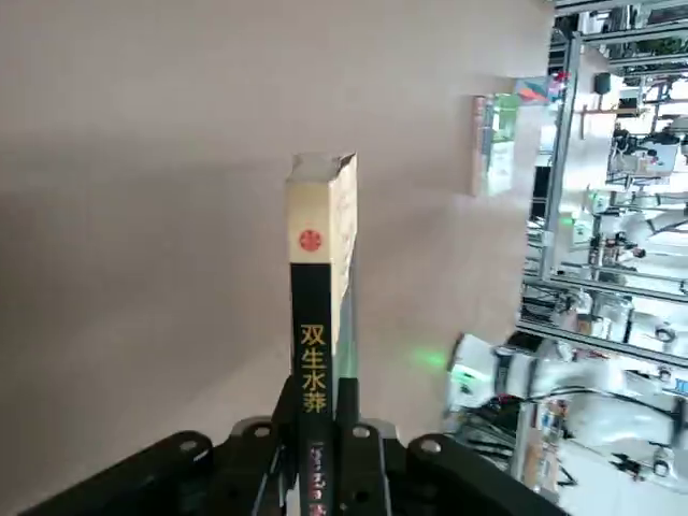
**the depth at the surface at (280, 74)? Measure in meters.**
I'd say 0.465 m.

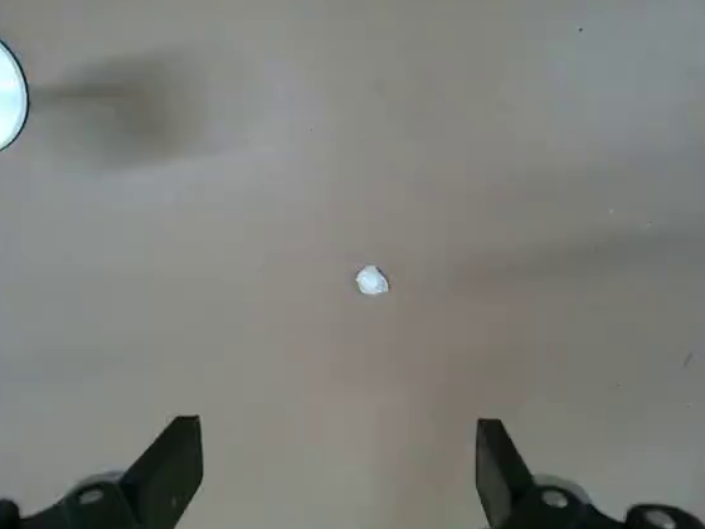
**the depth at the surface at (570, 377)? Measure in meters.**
I'd say 0.576 m.

